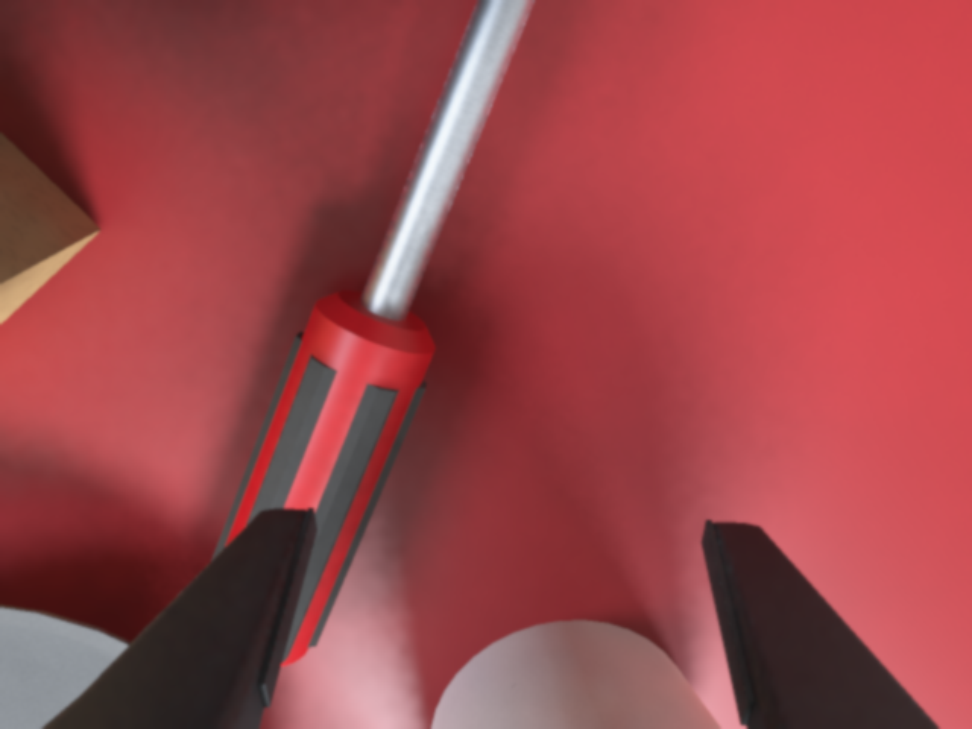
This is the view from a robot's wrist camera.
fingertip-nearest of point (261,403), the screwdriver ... The screwdriver
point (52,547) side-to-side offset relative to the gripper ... Left: 92 millimeters
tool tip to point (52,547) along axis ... 34 millimeters
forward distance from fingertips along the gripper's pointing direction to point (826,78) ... 81 millimeters
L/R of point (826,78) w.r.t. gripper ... Right
